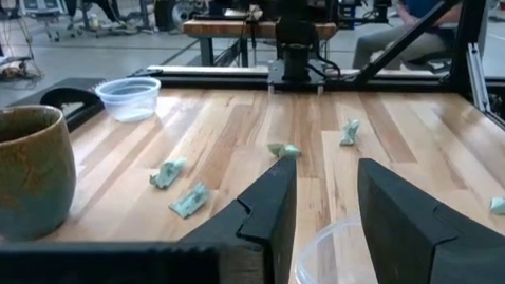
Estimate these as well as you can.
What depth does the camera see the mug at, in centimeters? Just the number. 28.5
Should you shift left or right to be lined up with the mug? left
